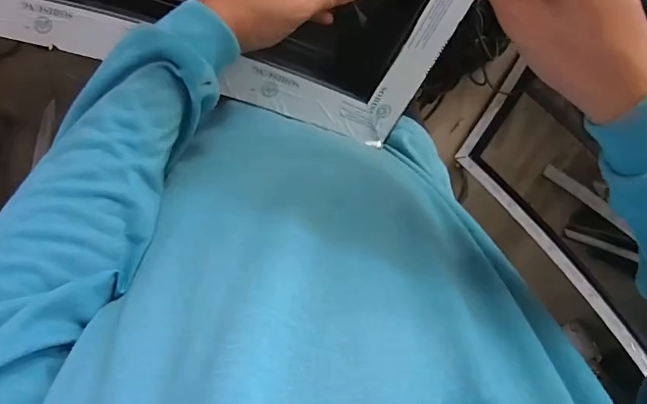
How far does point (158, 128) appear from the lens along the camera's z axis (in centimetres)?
26.3

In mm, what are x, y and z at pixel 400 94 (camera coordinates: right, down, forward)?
(73, -101, 428)

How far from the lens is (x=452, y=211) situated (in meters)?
0.333

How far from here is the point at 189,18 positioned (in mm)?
273

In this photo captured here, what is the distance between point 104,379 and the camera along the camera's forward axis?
18.7 centimetres

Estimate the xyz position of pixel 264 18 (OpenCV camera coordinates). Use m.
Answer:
(-0.036, -0.119, 0.283)

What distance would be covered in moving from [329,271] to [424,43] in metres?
0.263

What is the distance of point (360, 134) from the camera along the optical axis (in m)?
0.446

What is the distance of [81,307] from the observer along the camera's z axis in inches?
9.35

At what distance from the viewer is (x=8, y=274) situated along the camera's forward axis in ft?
0.702

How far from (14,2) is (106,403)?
302 mm

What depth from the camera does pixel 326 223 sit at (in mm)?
251

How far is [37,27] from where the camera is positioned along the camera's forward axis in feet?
0.964

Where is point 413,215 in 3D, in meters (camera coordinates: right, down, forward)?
(0.055, 0.008, 0.285)

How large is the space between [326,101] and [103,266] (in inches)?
9.75
